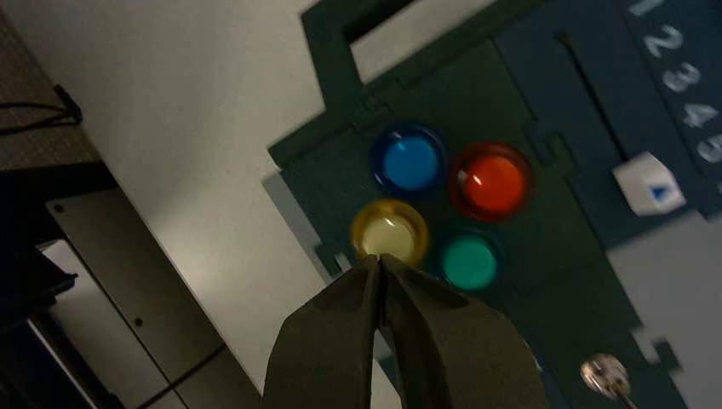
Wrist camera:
> The slider @ (650,182) length in centimeters? No need to be exact. Number only.
2
